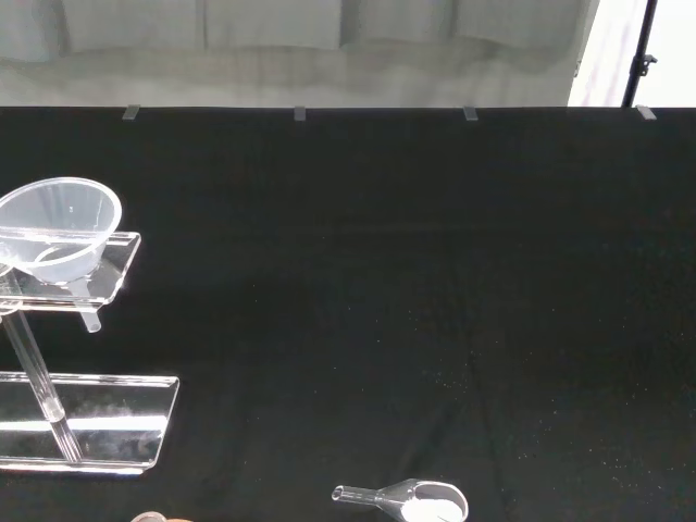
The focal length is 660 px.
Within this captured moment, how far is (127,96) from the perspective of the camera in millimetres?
1214

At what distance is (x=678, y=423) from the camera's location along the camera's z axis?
607 mm

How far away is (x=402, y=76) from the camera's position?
4.016 ft

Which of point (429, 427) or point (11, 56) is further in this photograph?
point (11, 56)

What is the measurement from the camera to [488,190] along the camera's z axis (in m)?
0.889

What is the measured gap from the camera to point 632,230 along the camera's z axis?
0.830 m

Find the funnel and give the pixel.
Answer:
(60, 228)

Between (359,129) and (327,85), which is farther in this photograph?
(327,85)

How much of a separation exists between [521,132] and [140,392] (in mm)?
682

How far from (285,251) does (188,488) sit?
31.2cm

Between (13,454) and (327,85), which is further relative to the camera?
(327,85)

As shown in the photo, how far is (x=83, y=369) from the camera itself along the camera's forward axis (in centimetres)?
63.6

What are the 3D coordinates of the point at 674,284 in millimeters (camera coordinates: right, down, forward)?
(364, 25, 755)

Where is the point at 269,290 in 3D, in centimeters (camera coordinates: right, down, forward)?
(-8.9, 3.2, 72.6)

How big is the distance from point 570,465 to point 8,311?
1.521 feet

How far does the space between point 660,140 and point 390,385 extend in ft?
2.111

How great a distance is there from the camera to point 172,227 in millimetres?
807

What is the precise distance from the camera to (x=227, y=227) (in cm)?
81.0
